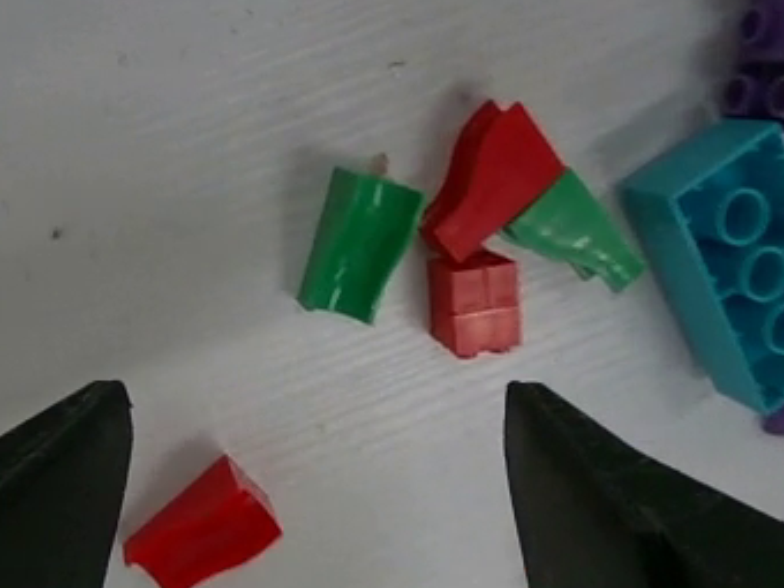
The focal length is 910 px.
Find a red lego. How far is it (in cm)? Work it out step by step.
Pixel: (217, 522)
Opposite edges: (154, 580), (259, 490)
Span in the image = sqrt((259 - 154)^2 + (580 - 490)^2) = 138 px
Physical span ≈ 3.3 cm
Depth = focal length * physical span / span in the image = 910 * 3.3 / 138 = 21.8 cm
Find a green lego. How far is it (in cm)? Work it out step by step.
Pixel: (372, 215)
Opposite edges: (343, 313), (381, 178)
Span in the image = sqrt((381 - 343)^2 + (313 - 178)^2) = 140 px
Physical span ≈ 3.1 cm
Depth = focal length * physical span / span in the image = 910 * 3.1 / 140 = 20.1 cm
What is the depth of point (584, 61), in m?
0.209
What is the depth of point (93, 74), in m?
0.182
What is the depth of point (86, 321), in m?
0.193
